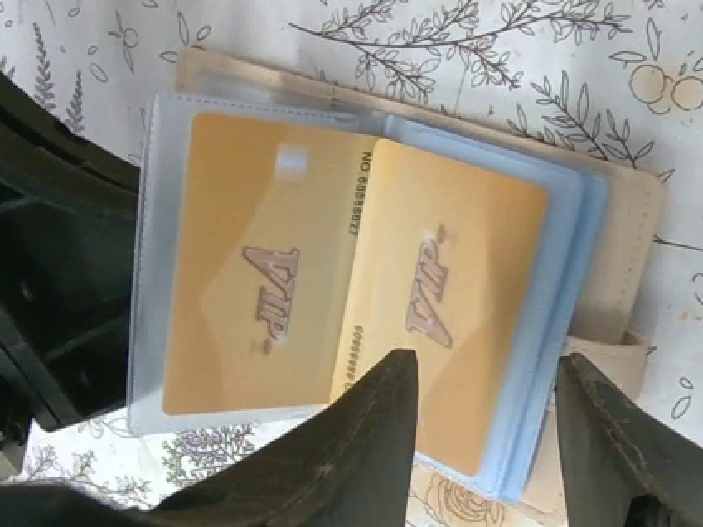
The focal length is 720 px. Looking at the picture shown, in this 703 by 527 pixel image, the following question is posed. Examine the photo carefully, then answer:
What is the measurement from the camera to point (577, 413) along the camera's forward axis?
0.352 ft

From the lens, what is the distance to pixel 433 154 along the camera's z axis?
0.633 ft

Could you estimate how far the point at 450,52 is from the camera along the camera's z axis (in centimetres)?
19.7

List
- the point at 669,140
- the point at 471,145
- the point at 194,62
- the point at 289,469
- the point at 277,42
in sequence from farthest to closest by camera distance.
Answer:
the point at 194,62, the point at 277,42, the point at 471,145, the point at 669,140, the point at 289,469

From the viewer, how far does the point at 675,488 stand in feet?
0.24

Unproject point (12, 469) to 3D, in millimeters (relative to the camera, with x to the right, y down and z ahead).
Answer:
(-79, 49, 186)

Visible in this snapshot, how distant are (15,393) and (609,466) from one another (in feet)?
0.52

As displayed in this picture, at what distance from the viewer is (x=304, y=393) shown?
0.728 ft

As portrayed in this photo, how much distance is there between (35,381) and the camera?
0.635 feet

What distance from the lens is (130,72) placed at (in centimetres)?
27.0

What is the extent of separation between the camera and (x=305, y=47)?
0.23m

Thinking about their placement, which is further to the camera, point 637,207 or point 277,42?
point 277,42

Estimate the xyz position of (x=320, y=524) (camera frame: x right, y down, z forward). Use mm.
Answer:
(-3, 25, 68)

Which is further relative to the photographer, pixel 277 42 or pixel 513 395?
pixel 277 42

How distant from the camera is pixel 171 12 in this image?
254mm

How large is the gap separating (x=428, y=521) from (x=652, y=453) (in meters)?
0.15

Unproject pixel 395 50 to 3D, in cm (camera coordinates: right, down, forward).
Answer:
(1.3, -6.1, 20.7)

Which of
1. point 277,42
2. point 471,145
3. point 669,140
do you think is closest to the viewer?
point 669,140

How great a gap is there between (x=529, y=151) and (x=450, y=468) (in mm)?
92

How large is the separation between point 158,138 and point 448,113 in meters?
0.07

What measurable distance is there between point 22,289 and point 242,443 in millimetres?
106

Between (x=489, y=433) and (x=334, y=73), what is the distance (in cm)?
11.5

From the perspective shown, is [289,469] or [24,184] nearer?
[289,469]
